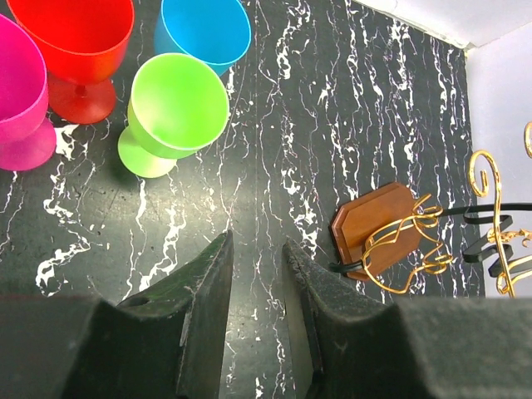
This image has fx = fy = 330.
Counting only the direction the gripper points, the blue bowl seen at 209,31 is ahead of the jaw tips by 0.274 m.
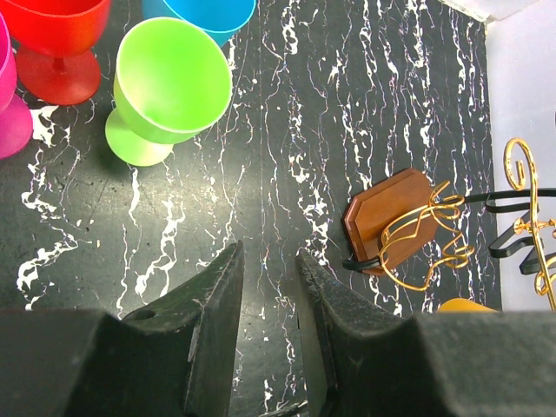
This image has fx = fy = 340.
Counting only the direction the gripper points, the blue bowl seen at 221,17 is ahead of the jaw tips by 0.250 m.
